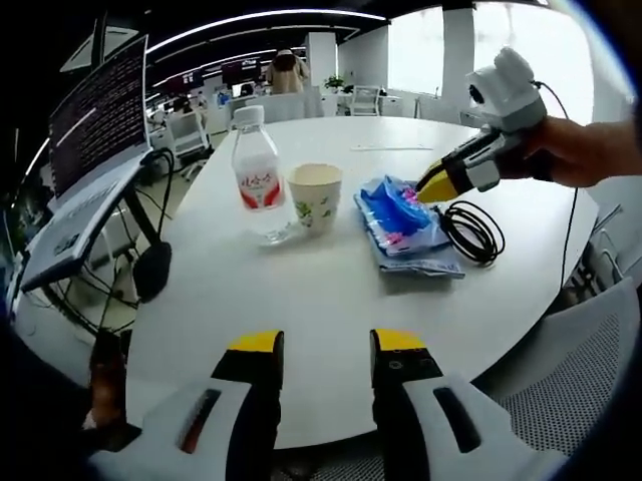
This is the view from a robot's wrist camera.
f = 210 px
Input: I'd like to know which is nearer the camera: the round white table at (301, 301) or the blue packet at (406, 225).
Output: The round white table
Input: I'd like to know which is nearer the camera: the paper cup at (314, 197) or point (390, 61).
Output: The paper cup at (314, 197)
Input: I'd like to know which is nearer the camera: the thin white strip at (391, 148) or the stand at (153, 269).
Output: The stand
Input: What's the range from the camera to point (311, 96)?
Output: 102 cm
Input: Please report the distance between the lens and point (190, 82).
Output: 210 cm
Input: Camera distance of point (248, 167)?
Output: 20 cm
